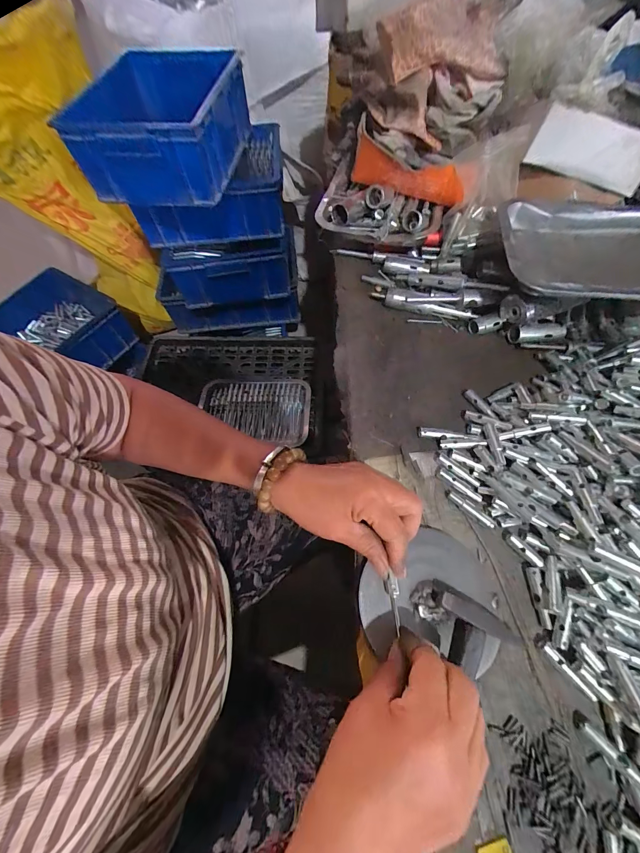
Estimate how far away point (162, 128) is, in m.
0.582
